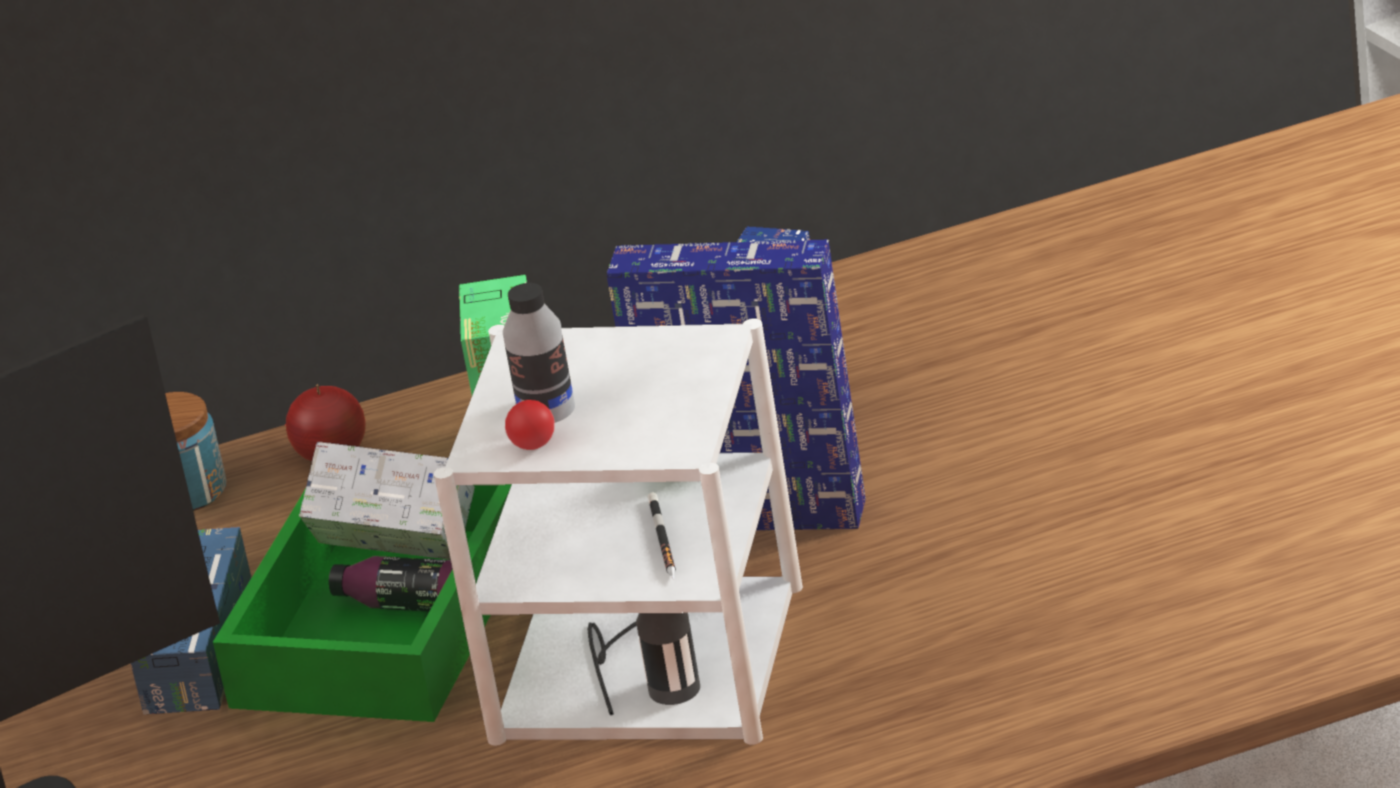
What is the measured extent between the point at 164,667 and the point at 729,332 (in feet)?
1.972

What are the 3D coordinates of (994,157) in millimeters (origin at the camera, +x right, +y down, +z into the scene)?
(321, -258, 5104)

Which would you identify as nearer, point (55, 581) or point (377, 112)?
point (55, 581)

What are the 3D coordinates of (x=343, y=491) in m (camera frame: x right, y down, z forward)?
(-0.327, 0.089, 4.285)

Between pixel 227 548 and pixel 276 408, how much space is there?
2.073 ft

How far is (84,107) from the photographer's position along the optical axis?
4721mm

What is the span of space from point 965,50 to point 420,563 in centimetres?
104.1

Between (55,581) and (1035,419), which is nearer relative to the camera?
(55,581)

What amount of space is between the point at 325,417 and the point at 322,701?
1.326ft

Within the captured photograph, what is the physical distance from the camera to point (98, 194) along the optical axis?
477.4 centimetres

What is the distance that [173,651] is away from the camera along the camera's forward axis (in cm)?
421.8

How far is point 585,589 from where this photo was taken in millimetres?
4064

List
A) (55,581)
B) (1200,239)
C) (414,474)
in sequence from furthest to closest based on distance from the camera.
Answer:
(1200,239), (414,474), (55,581)

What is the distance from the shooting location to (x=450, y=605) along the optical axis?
4.214m

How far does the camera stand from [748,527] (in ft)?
13.482

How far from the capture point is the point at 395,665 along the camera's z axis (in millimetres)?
4162

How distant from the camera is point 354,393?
4987 mm

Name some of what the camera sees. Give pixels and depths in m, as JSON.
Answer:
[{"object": "box", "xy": [378, 500], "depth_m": 4.275}, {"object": "ball", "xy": [529, 425], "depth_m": 3.981}]
